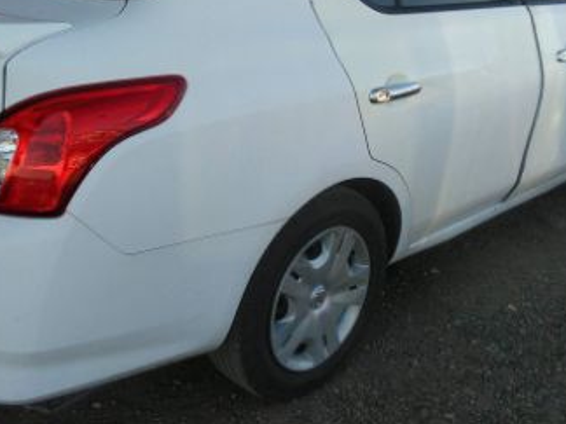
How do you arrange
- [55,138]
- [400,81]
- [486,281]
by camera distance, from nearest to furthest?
[55,138] < [400,81] < [486,281]

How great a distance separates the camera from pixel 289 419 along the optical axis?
2.56 meters

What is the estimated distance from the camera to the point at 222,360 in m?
2.42

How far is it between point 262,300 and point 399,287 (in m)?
1.19

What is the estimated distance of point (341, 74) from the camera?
231 centimetres

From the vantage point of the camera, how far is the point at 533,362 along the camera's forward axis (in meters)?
2.93

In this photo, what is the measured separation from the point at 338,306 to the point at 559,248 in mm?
1553

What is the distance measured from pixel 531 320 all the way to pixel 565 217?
3.55 ft

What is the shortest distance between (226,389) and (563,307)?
1.39 m

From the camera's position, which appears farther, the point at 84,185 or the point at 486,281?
the point at 486,281

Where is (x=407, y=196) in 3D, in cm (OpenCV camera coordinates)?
(39, -5, 269)

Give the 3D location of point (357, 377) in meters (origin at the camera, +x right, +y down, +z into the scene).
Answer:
(0.23, 0.53, 2.78)

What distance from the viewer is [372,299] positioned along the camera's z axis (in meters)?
2.80

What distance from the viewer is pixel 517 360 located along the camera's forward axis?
2.94m

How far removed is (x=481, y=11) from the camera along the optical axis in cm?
284

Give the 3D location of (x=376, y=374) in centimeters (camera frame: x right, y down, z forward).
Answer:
(30, 52, 281)

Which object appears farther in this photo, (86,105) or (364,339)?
(364,339)

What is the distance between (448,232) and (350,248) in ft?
2.00

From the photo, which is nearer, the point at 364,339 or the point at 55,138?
the point at 55,138

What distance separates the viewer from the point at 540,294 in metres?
3.39

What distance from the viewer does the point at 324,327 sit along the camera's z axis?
8.61 ft

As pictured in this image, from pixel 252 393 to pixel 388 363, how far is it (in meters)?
0.55

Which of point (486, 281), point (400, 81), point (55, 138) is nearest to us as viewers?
point (55, 138)
